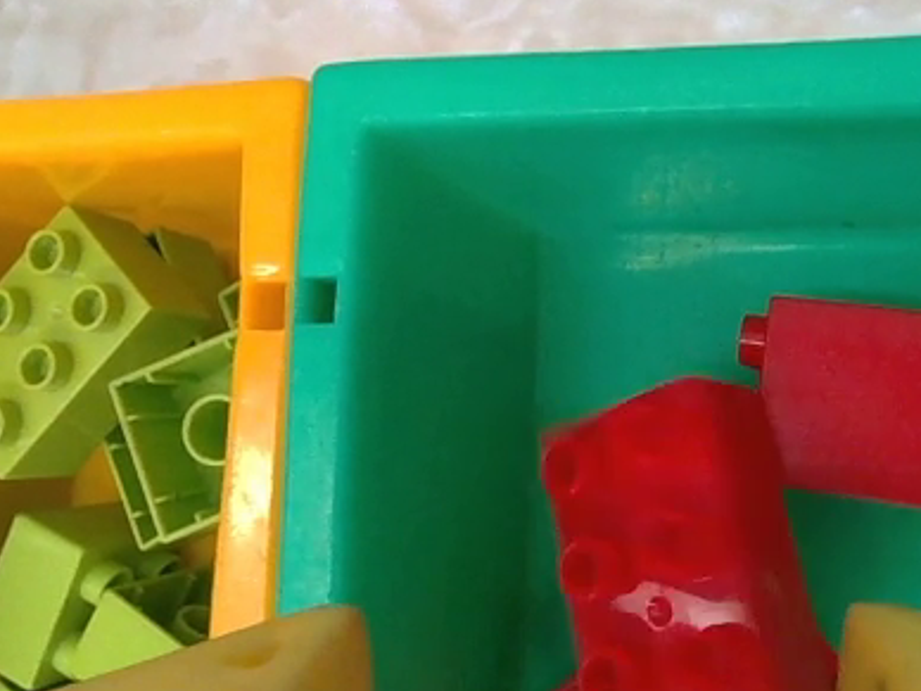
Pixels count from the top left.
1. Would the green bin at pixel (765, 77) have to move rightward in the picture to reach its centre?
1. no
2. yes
1
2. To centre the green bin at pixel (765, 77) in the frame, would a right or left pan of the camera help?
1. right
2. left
1
